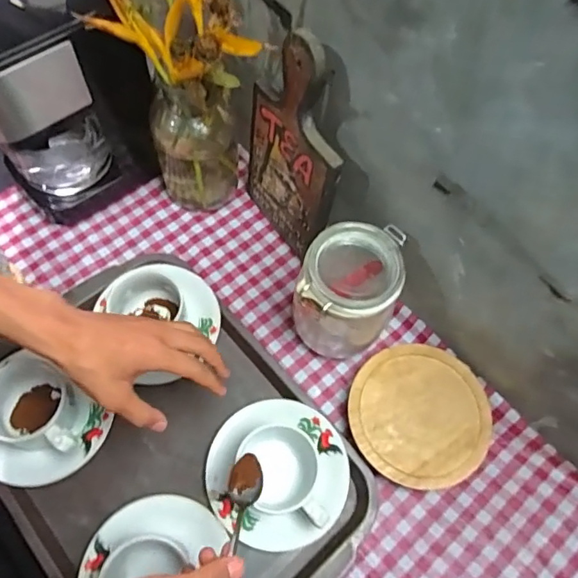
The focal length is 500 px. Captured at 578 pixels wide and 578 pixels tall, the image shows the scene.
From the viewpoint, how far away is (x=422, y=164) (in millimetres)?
446

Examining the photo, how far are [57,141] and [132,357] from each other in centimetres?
30.4

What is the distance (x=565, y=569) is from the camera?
48.5 cm

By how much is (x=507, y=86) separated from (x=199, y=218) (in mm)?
432

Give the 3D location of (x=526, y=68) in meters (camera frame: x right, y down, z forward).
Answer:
(0.152, -0.142, 0.321)

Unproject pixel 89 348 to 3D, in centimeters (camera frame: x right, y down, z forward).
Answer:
(-15.5, 4.6, 38.8)

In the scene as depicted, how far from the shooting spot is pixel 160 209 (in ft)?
2.214

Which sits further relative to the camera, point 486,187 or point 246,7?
point 246,7

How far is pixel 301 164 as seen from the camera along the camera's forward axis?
0.526 metres

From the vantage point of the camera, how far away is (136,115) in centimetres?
68.8

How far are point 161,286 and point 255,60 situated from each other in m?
0.277

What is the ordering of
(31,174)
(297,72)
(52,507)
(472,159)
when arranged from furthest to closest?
(31,174) → (52,507) → (297,72) → (472,159)

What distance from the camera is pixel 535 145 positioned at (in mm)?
347

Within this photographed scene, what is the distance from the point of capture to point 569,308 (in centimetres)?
40.6

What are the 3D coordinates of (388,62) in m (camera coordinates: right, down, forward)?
(0.081, -0.185, 0.409)

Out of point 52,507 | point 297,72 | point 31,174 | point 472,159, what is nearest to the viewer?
point 472,159

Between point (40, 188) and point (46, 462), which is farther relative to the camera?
point (40, 188)

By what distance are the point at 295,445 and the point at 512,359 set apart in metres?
0.242

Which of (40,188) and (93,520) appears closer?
(93,520)

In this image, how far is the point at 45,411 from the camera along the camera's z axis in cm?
54.3

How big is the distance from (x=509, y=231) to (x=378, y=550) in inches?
13.54

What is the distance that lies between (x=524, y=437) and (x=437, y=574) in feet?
0.574

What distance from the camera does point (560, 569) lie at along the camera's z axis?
0.485 meters
